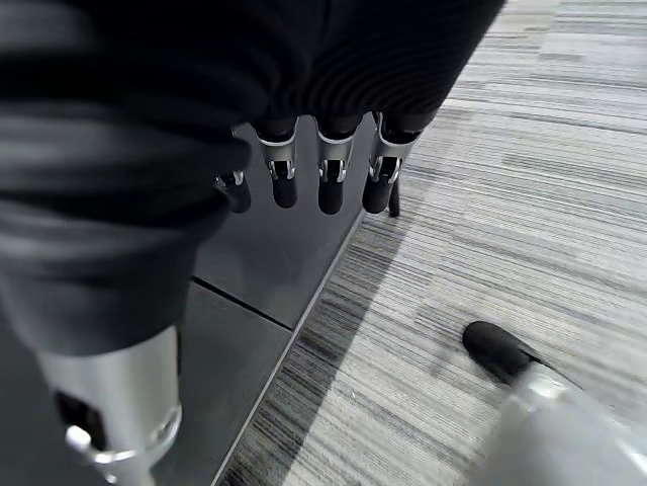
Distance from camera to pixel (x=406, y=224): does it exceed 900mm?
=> No
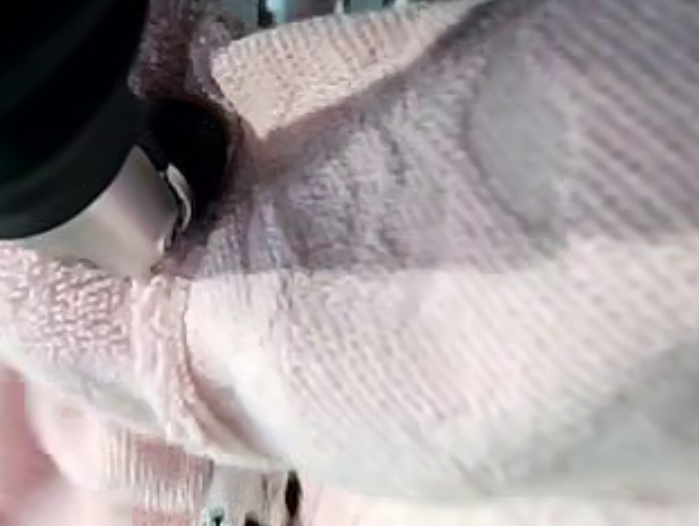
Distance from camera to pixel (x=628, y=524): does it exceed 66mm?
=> Yes
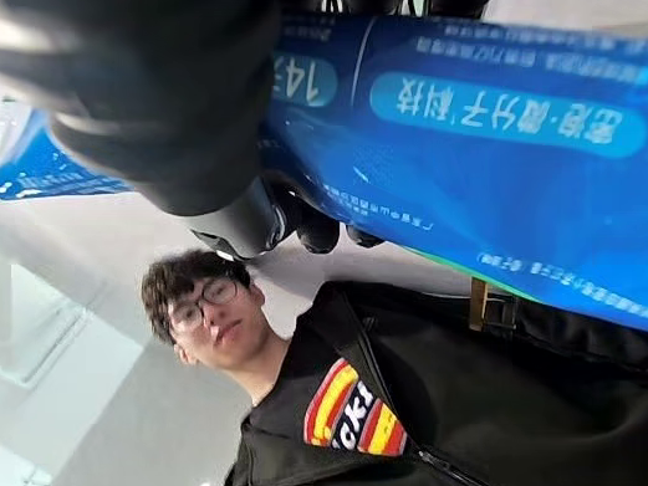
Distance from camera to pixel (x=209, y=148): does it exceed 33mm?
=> Yes
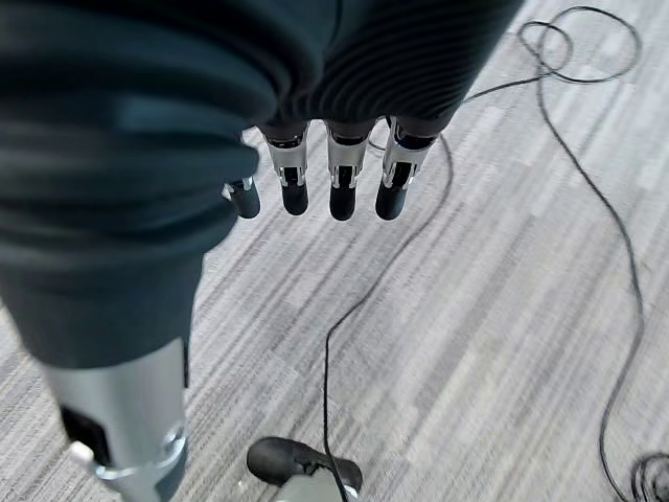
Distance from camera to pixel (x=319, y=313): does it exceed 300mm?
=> Yes
